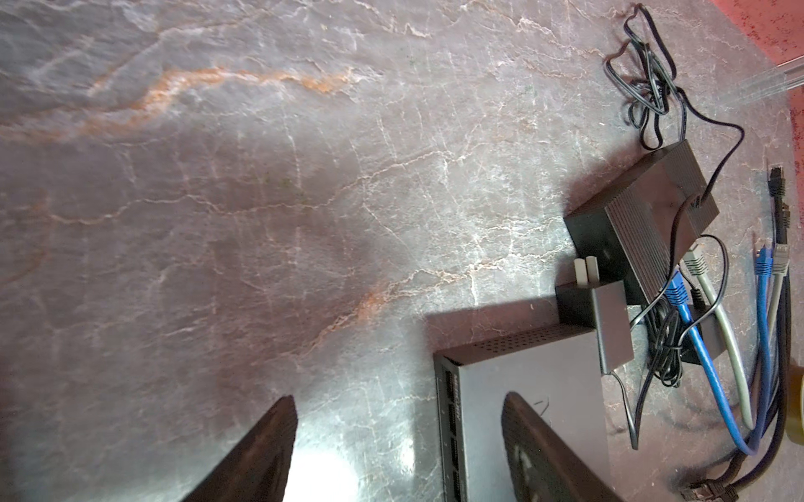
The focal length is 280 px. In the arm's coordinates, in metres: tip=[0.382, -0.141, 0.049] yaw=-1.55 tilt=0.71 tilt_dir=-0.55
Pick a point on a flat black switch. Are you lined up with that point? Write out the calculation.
Flat black switch: pixel (535, 382)
Going straight down, the gripper lands at: (358, 377)
Offset right in the picture ≈ 0.084 m
Offset up in the picture ≈ -0.006 m
Picture right, in the arm's axes = (cos(yaw), sin(yaw)) = (cos(-1.55), sin(-1.55)) = (0.021, -1.000)
Picture up, in the arm's axes = (-sin(yaw), cos(yaw)) = (1.000, 0.021)
Move = offset right × picture right + offset up × picture up = 0.084 × (0.021, -1.000) + (-0.006) × (1.000, 0.021) = (-0.004, -0.084) m
New position = tip + move = (0.382, -0.141) + (-0.004, -0.084) = (0.378, -0.225) m
Distance to move = √((-0.004)² + (-0.084)²) = 0.084 m
Lined up (within 0.02 m)? 0.084 ≥ 0.02, so no
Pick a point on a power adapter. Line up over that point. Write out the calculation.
Power adapter: pixel (602, 317)
Going straight down, the gripper lands at: (358, 377)
Offset right in the picture ≈ 0.142 m
Offset up in the picture ≈ 0.021 m
Picture right, in the arm's axes = (cos(yaw), sin(yaw)) = (cos(-1.55), sin(-1.55)) = (0.021, -1.000)
Picture up, in the arm's axes = (-sin(yaw), cos(yaw)) = (1.000, 0.021)
Move = offset right × picture right + offset up × picture up = 0.142 × (0.021, -1.000) + 0.021 × (1.000, 0.021) = (0.024, -0.142) m
New position = tip + move = (0.382, -0.141) + (0.024, -0.142) = (0.406, -0.283) m
Distance to move = √(0.024² + (-0.142)²) = 0.144 m
Lined up to begin with (within 0.02 m)? 0.144 ≥ 0.02, so no
